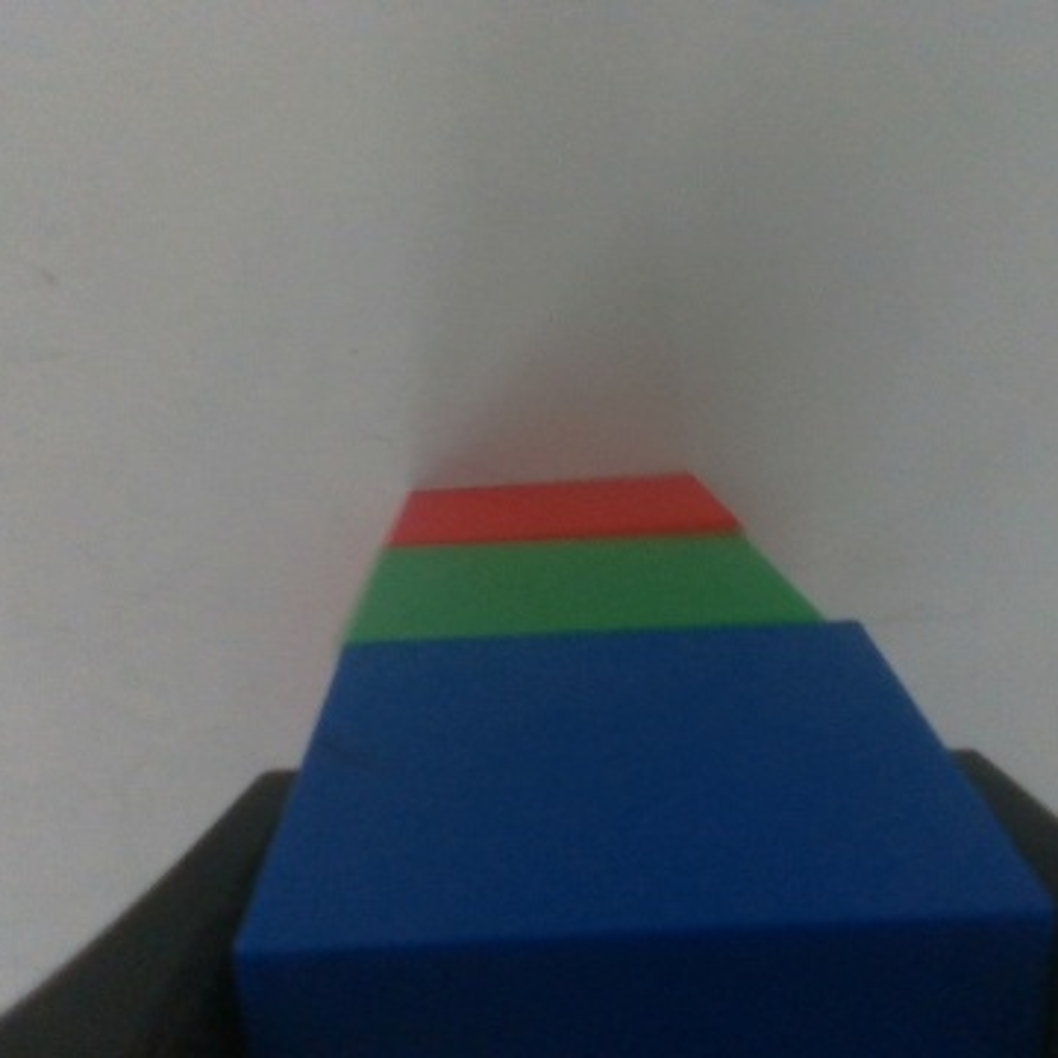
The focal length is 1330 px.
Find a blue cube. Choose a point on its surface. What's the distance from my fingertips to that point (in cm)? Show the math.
Where the fingertips would meet: pixel (636, 875), depth ≈ 11.9 cm
Blue cube: pixel (642, 847), depth ≈ 10.7 cm
Ahead = object depth - fingertip depth = 10.7 - 11.9 = -1.2 cm
Right of the fingertips ≈ 0.0 cm
Down from the fingertips ≈ -0.6 cm
Straight-line distance = sqrt(ahead^2 + right^2 + down^2) = sqrt((-1.2)^2 + 0.0^2 + (-0.6)^2) = 1.3 cm
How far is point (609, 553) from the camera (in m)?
0.19
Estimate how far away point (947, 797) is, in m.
0.11
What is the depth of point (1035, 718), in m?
0.25
